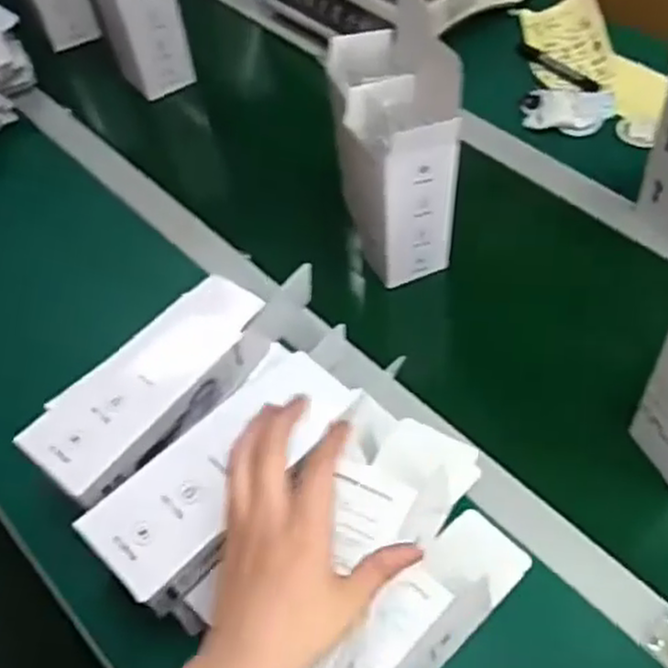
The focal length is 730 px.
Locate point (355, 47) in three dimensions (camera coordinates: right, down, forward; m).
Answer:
(0.022, -0.276, 0.713)

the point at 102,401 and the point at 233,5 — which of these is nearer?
the point at 102,401

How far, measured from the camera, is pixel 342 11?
0.986 m

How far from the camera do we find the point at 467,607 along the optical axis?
0.520 meters

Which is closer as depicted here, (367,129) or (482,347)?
(367,129)

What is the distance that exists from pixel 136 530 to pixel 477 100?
0.690m

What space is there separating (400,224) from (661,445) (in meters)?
0.305

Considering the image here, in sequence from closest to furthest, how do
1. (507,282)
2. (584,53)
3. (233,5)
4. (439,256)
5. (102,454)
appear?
(102,454)
(439,256)
(507,282)
(584,53)
(233,5)

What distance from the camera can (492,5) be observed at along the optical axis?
1022 millimetres

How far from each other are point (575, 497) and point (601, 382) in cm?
12.7

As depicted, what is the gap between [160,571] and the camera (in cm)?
46.7

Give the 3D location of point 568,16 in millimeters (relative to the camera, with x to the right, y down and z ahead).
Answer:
(323, -435, 998)

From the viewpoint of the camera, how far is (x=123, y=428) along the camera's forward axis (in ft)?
1.741

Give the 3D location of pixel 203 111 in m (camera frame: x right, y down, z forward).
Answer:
(-0.188, -0.323, 1.086)

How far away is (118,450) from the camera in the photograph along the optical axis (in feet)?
1.710

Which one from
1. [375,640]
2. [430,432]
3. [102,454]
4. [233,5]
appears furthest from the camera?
[233,5]

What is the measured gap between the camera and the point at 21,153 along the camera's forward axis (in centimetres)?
102.7

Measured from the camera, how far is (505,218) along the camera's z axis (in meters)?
0.816

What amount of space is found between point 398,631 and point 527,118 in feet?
2.114

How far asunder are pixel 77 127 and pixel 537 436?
0.709 metres

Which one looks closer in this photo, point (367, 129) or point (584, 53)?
point (367, 129)

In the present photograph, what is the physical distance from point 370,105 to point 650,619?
0.489 m

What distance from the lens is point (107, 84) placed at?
1.110 m
